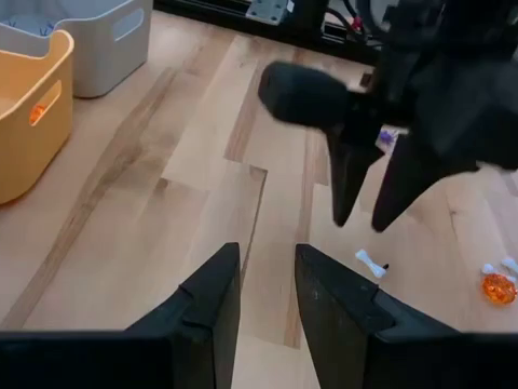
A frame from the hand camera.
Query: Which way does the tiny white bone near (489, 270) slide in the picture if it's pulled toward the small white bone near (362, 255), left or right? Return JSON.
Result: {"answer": "left"}
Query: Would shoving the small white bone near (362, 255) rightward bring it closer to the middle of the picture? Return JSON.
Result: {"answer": "no"}
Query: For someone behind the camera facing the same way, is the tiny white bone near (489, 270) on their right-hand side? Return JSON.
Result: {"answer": "yes"}
